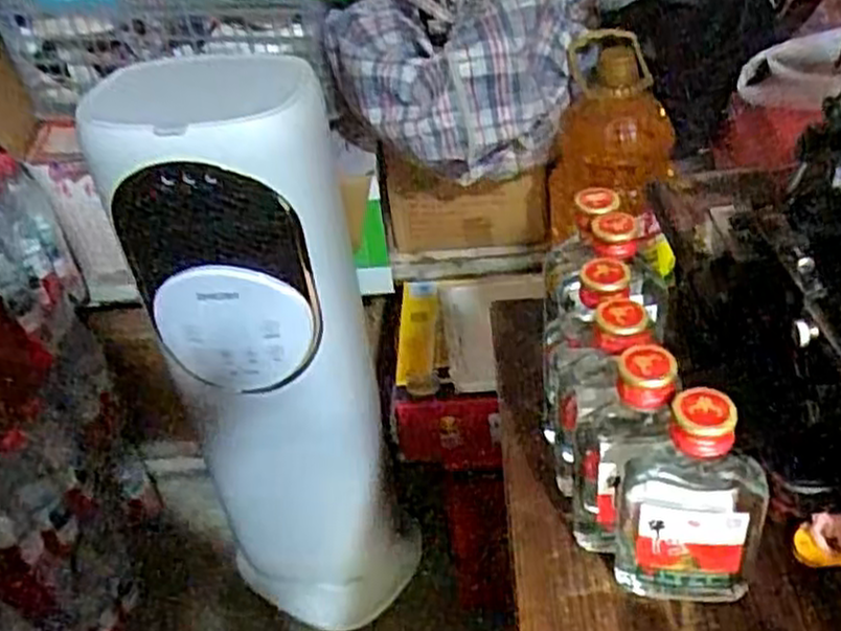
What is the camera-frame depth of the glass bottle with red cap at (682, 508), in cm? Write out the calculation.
Edge pixels: (692, 387), (692, 602)
Physical size across the line of sight: about 10.4 cm
Apparent size = 602 - 387 = 215 px
Focal length: about 820 px
Depth = focal length * physical size / apparent size = 820 * 10.4 / 215 = 39.7 cm
